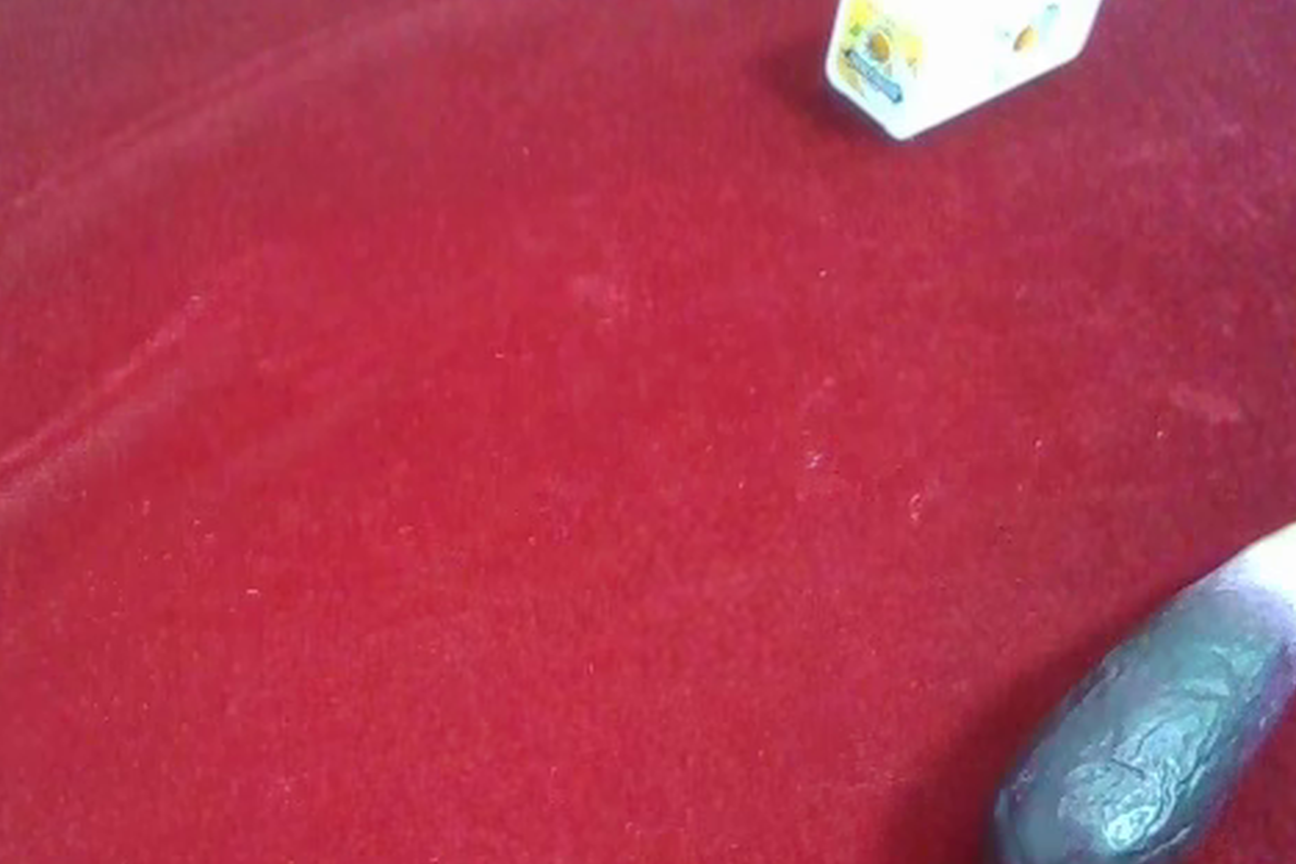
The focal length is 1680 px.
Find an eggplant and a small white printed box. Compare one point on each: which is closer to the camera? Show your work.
Eggplant: at (1164, 760), depth ≈ 36.8 cm
Small white printed box: at (954, 23), depth ≈ 51.0 cm
Depths: 36.8 < 51.0
Answer: eggplant
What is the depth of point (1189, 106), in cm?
55.6
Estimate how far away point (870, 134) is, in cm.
54.5
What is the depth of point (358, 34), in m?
0.57
